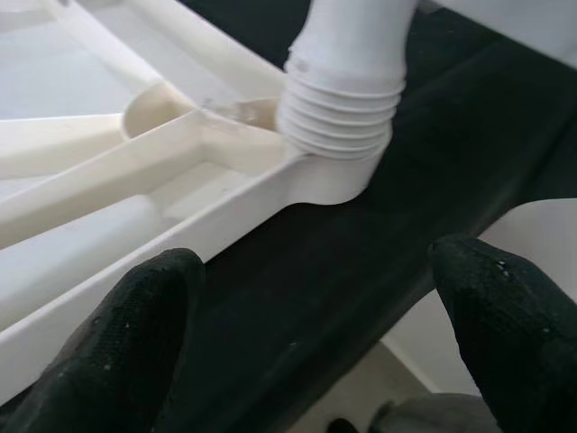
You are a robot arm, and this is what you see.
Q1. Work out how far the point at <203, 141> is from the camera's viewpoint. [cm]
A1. Approx. 23.5 centimetres.

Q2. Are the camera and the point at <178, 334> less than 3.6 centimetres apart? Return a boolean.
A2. False

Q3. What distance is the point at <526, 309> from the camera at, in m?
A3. Approx. 0.065 metres.

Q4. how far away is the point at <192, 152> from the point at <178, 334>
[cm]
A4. Approx. 17.0 centimetres.

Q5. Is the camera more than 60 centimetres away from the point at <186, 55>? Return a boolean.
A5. False

